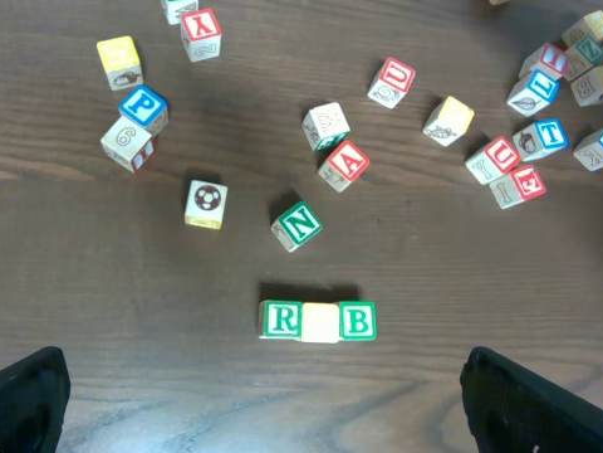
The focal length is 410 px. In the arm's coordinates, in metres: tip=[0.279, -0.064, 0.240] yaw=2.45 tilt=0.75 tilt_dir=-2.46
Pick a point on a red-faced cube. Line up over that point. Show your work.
Red-faced cube: pixel (347, 162)
Spot straight below the gripper: (205, 350)
Offset right in the image ≈ 0.115 m
Offset up in the image ≈ 0.158 m
Image right, in the arm's axes = (cos(yaw), sin(yaw)) = (cos(2.45), sin(2.45)) = (-0.770, 0.638)
Image up, in the arm's axes = (-sin(yaw), cos(yaw)) = (-0.638, -0.770)
Move = offset right × image right + offset up × image up = 0.115 × (-0.770, 0.638) + 0.158 × (-0.638, -0.770) = (-0.189, -0.048) m
New position = tip + move = (0.279, -0.064) + (-0.189, -0.048) = (0.090, -0.112) m
Distance to move = √((-0.189)² + (-0.048)²) = 0.195 m
Lined up already (within 0.02 m)? 0.195 ≥ 0.02, so no
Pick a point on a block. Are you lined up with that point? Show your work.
Block: pixel (117, 49)
Spot straight below the gripper: (205, 350)
Offset right in the image ≈ -0.086 m
Offset up in the image ≈ 0.245 m
Image right, in the arm's axes = (cos(yaw), sin(yaw)) = (cos(2.45), sin(2.45)) = (-0.770, 0.638)
Image up, in the arm's axes = (-sin(yaw), cos(yaw)) = (-0.638, -0.770)
Move = offset right × image right + offset up × image up = -0.086 × (-0.770, 0.638) + 0.245 × (-0.638, -0.770) = (-0.090, -0.244) m
New position = tip + move = (0.279, -0.064) + (-0.090, -0.244) = (0.189, -0.308) m
Distance to move = √((-0.090)² + (-0.244)²) = 0.260 m
Lined up (within 0.02 m)? 0.260 ≥ 0.02, so no
